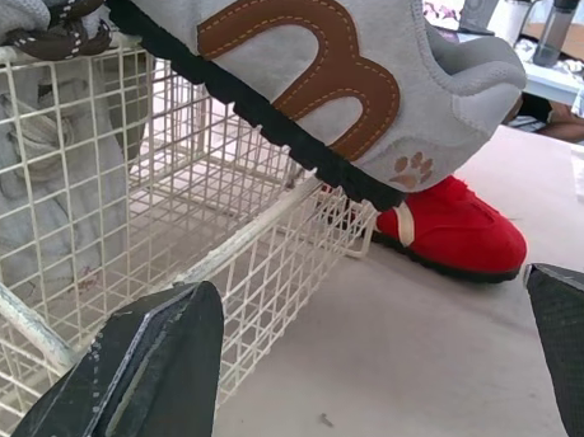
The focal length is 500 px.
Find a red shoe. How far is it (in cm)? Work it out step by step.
Location: (451, 231)
Endpoints: (435, 270), (475, 195)
Apparent size = √((475 - 435)² + (270 - 195)²) = 85 px
Real size ≈ 6.1 cm
Depth = focal length × real size / apparent size = 500 × 6.1 / 85 = 35.9 cm
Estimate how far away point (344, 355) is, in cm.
26.4
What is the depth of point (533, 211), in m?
0.469
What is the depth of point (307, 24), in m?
0.160
